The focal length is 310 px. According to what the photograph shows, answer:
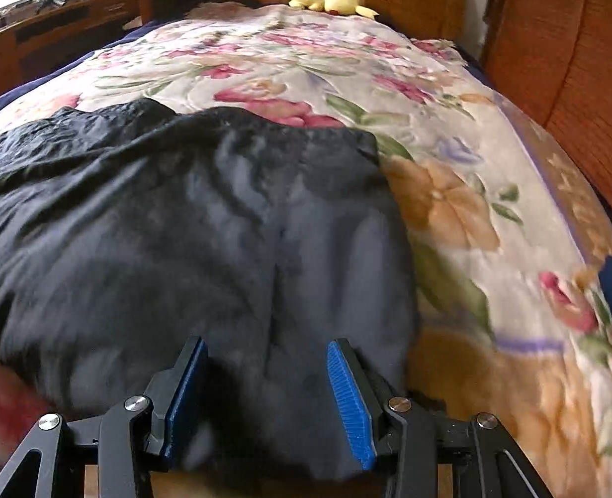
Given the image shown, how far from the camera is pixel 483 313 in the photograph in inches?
9.54

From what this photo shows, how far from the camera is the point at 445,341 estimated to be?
0.22 metres

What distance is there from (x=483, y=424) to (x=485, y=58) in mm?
1707

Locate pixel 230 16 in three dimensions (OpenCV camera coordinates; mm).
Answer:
(-322, -1138, 1136)

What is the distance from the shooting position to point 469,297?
25.1cm

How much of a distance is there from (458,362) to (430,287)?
0.227ft

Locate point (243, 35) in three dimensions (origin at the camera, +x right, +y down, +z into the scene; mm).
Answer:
(-194, -757, 870)

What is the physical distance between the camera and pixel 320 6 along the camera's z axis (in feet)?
3.93

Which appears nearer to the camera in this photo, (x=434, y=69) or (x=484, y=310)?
(x=484, y=310)

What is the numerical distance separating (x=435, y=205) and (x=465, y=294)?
11.7 cm

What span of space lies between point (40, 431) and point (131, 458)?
29 millimetres

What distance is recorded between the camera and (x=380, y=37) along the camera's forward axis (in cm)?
109.2

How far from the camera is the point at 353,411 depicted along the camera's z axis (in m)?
0.08

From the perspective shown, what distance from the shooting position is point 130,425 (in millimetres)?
56

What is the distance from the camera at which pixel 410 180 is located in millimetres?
351

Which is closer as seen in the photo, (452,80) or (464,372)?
(464,372)

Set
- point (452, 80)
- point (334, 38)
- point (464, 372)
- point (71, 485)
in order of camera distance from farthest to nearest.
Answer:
point (334, 38), point (452, 80), point (464, 372), point (71, 485)

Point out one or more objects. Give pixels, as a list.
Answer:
- bed (444,153)
